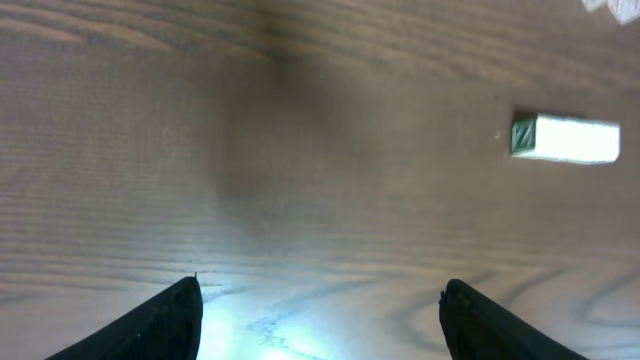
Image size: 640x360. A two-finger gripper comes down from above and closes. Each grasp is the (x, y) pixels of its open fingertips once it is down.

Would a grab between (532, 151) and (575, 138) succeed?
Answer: No

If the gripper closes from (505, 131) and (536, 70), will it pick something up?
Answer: No

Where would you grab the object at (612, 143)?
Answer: [[539, 176], [562, 110]]

